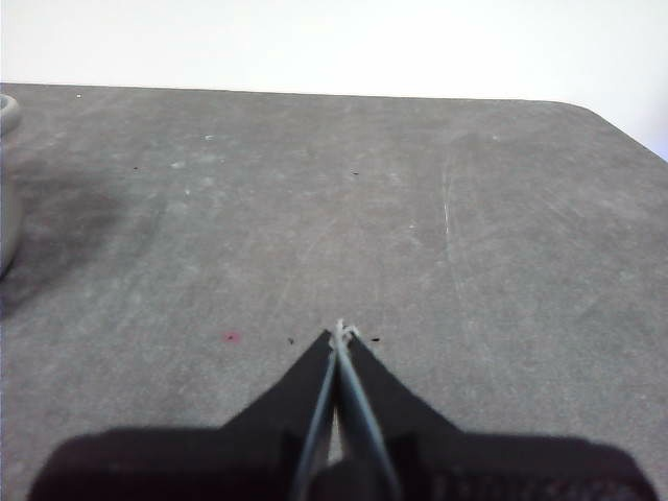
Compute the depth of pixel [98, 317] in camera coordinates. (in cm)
30.0
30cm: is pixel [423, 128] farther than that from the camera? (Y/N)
Y
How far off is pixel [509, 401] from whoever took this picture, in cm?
26.3
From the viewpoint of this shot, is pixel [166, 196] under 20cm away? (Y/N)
N
